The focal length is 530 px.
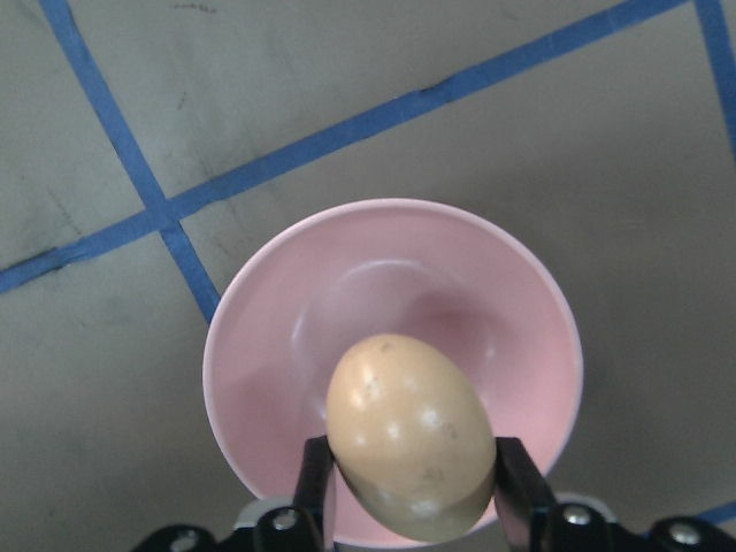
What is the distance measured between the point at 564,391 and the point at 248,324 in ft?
0.397

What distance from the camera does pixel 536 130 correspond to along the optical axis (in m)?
0.225

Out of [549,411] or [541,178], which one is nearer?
[549,411]

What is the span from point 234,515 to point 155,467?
4.5 centimetres

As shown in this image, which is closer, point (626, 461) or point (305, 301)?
point (305, 301)

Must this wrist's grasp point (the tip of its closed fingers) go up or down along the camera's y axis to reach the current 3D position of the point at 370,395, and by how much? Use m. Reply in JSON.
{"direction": "up", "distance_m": 0.027}

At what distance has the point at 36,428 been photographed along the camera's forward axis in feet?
0.833

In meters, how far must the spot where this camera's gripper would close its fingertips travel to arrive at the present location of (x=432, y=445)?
0.032

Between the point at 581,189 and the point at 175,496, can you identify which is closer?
the point at 581,189

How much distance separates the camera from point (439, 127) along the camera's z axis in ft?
0.736

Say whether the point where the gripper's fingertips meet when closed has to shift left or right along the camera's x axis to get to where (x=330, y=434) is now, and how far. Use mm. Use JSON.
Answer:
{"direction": "left", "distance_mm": 24}

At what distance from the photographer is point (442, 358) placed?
6.00 inches

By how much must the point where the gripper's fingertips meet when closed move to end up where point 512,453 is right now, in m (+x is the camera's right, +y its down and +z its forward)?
(0.026, -0.010, -0.017)

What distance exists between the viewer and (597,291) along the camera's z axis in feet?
0.785

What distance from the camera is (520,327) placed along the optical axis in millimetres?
206

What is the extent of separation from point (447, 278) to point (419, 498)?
0.106 metres

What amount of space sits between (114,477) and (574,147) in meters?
0.264

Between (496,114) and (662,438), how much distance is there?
173mm

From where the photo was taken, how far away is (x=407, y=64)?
0.219m

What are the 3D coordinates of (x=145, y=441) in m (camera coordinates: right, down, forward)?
(-0.109, 0.080, 0.255)

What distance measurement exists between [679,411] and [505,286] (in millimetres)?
124

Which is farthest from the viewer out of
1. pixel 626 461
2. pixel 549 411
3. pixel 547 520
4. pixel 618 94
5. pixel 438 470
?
pixel 626 461

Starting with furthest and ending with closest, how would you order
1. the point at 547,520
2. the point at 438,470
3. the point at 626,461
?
1. the point at 626,461
2. the point at 438,470
3. the point at 547,520

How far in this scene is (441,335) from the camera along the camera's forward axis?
0.769 feet

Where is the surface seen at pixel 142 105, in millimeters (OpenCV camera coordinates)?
(-97, -71, 223)

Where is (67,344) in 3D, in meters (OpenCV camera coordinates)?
(-0.141, 0.032, 0.245)

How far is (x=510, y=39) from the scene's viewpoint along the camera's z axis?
217 mm
